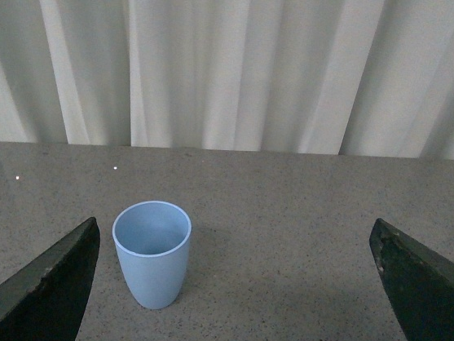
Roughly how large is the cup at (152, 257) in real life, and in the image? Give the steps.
Physical span: about 11.8 cm
Edge pixels: (152, 201), (152, 308)
Apparent span = 308 - 201 = 107 px
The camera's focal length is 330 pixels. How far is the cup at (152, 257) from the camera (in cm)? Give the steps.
Depth = focal length * physical span / apparent span = 330 * 11.8 / 107 = 36.4 cm
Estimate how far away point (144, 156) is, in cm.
65.7
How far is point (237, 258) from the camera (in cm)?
43.2
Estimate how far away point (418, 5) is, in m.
0.506
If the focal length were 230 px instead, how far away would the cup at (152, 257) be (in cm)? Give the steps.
Depth = focal length * physical span / apparent span = 230 * 11.8 / 107 = 25.4 cm
